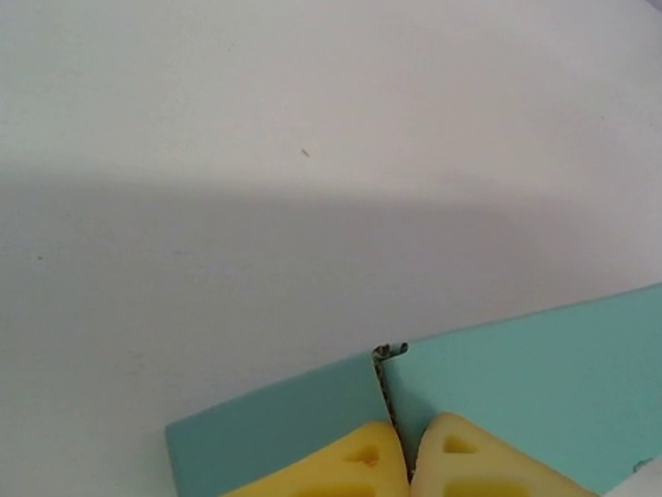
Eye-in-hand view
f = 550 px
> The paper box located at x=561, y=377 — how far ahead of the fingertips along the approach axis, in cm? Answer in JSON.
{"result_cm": 4.1}
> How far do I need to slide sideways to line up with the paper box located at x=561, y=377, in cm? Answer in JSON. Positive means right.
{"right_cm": 3.7}
